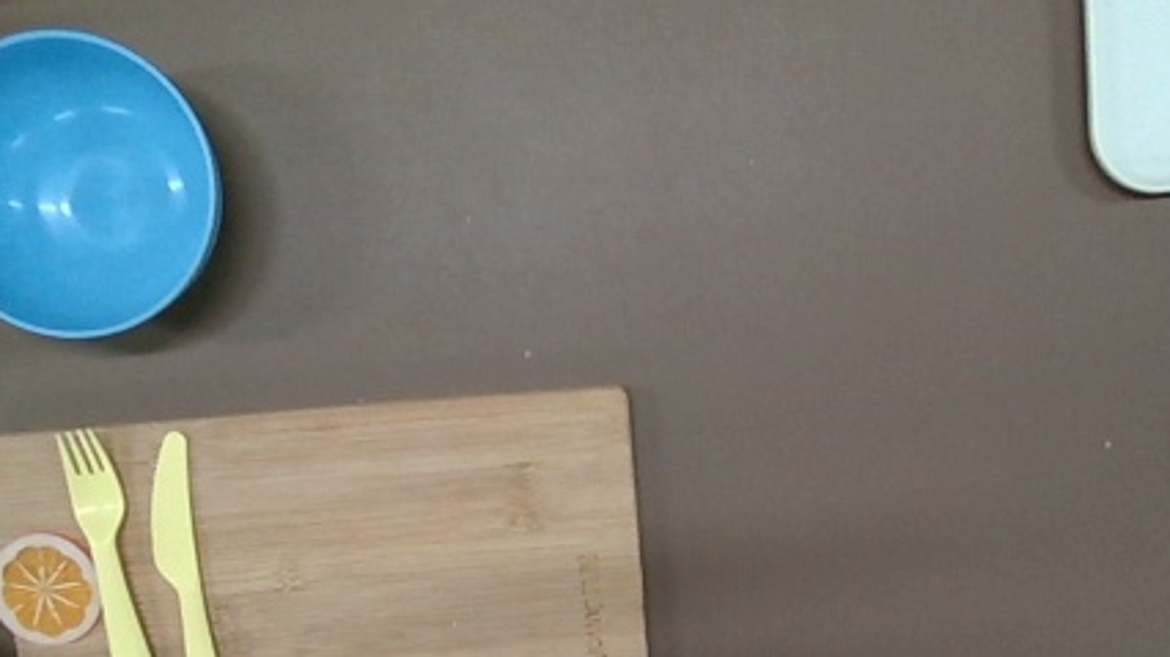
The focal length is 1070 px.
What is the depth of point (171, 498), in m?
0.54
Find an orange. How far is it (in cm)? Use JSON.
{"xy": [42, 575], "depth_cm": 53.9}
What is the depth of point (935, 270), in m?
0.55
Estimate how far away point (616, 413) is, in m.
0.54
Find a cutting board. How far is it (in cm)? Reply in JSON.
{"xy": [427, 575], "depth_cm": 54.8}
